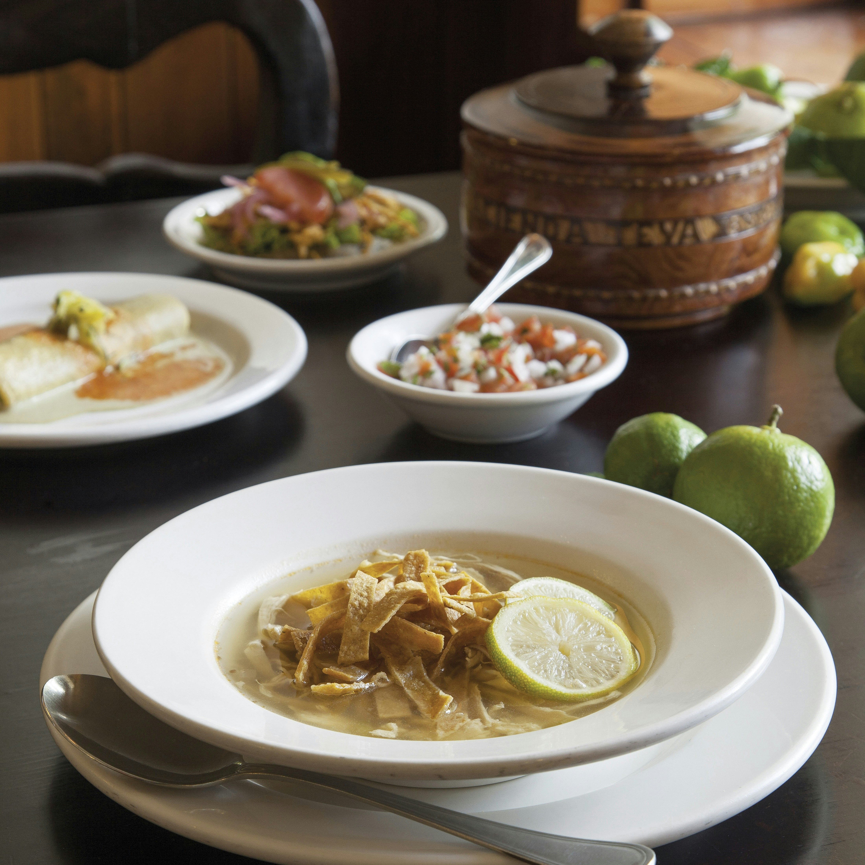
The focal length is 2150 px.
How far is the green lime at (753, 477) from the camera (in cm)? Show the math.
Edges: (695, 446), (824, 538)
Actual span ≈ 7.3 cm
Span in the image = √((824 - 695)² + (538 - 446)²) = 158 px
Distance = focal length × actual span / span in the image = 2150 × 7.3 / 158 = 99.3 cm
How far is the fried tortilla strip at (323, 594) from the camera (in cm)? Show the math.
Edges: (290, 599), (348, 585)
Actual span ≈ 2.6 cm
Span in the image = √((348 - 290)² + (599 - 585)²) = 60 px
Distance = focal length × actual span / span in the image = 2150 × 2.6 / 60 = 93.2 cm
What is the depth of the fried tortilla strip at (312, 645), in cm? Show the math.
Edges: (343, 609), (296, 684)
Actual span ≈ 3.7 cm
Span in the image = √((343 - 296)² + (684 - 609)²) = 89 px
Distance = focal length × actual span / span in the image = 2150 × 3.7 / 89 = 89.4 cm
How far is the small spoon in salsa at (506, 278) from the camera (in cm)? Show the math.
Edges: (400, 363), (545, 238)
Actual span ≈ 10.8 cm
Span in the image = √((545 - 400)² + (363 - 238)²) = 191 px
Distance = focal length × actual span / span in the image = 2150 × 10.8 / 191 = 121.6 cm
